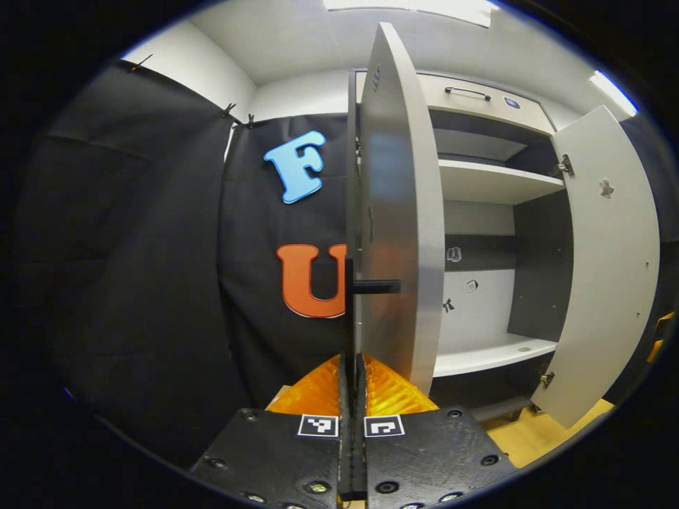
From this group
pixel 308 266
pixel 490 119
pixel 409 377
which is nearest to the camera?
pixel 409 377

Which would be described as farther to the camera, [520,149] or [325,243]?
[325,243]

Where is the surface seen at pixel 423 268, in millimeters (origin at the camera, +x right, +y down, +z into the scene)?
(44, 9, 112)

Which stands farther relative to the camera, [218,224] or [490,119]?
[218,224]

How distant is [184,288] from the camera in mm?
636

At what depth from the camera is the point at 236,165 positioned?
0.829 m

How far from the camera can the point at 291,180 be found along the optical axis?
81.8cm

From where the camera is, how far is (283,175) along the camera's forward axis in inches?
32.27

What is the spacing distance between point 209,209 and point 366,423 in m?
0.890

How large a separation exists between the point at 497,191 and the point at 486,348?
0.474m

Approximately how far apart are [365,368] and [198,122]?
1.029 meters

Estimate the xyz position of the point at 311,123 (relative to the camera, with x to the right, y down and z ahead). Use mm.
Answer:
(-134, -652, 836)

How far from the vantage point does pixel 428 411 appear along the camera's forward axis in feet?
0.212

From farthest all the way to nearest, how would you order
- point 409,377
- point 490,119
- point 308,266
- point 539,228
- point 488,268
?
point 308,266, point 488,268, point 539,228, point 490,119, point 409,377

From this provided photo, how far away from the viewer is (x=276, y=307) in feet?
2.632

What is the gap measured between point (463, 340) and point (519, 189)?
20.76 inches

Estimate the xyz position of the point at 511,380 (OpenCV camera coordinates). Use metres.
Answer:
(0.512, 0.436, 0.431)

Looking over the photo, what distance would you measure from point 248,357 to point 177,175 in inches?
32.93

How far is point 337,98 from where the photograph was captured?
3.034 feet

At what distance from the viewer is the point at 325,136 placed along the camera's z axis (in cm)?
82.6

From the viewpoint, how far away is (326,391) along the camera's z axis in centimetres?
9.7

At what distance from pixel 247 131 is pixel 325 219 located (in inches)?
25.19

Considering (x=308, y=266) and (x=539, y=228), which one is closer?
(x=539, y=228)
